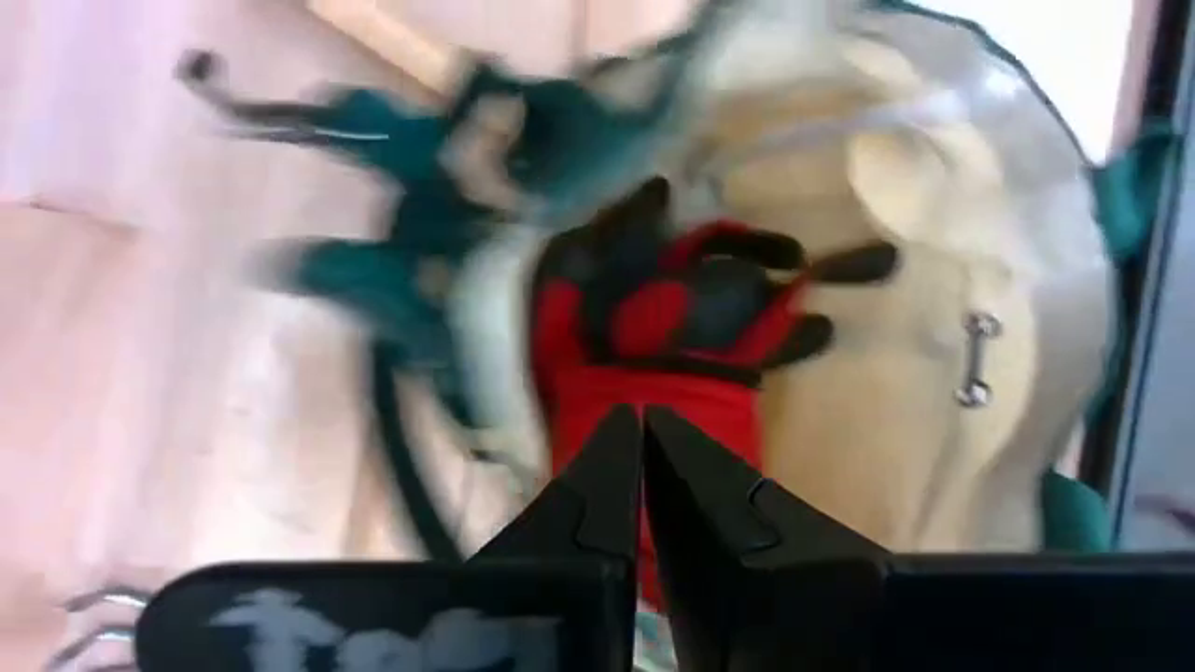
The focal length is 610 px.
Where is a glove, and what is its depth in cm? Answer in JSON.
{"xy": [665, 320], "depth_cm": 20.0}
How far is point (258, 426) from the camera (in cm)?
23.0
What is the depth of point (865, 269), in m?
0.197
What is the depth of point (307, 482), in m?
0.236
